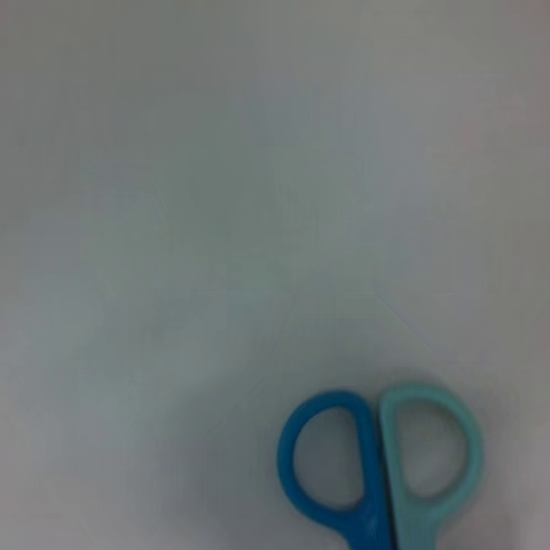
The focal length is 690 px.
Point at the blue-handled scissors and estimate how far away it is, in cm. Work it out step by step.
Location: (408, 524)
Opposite edges: (279, 466), (482, 466)
Size in the image = 482 - 279 = 203 px
Real size ≈ 5.2 cm
Depth = focal length * real size / size in the image = 690 * 5.2 / 203 = 17.7 cm
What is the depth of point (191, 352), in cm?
18.9
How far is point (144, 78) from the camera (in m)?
0.20
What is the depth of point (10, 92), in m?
0.20
